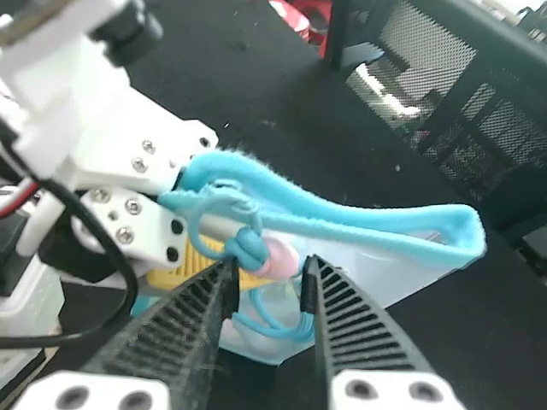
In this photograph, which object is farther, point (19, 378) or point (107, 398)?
point (19, 378)

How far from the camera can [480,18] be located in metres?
0.43

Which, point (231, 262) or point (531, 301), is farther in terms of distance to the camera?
point (531, 301)

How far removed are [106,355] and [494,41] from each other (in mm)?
501

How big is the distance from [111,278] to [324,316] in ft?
0.28

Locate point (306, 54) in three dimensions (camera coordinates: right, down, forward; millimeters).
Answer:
(59, -230, 608)

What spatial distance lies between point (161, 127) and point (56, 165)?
54 mm

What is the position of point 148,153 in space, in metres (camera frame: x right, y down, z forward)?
(-0.045, -0.018, 0.145)

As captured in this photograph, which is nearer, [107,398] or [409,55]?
[107,398]

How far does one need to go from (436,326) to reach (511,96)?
291mm

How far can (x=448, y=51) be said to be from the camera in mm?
497

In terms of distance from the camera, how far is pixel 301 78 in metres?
0.56

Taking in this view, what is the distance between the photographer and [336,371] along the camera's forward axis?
0.08 metres

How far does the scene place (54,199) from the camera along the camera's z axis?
0.385 ft

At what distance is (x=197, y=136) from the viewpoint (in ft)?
0.56

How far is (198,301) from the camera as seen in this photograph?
0.11m

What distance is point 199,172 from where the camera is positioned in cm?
15.8
